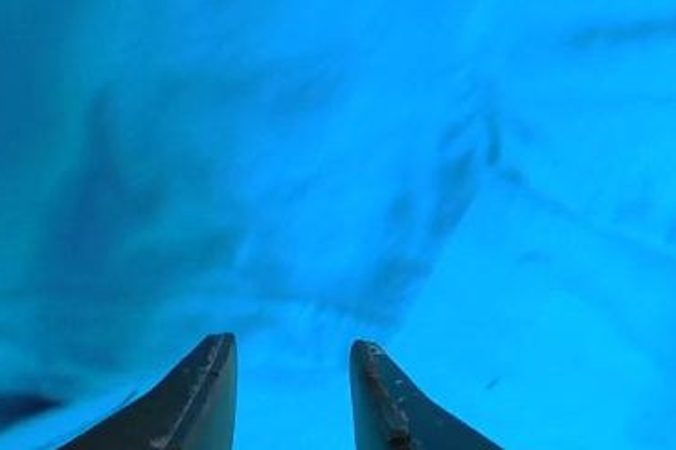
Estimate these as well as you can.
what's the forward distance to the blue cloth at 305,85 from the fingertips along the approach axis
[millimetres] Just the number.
75
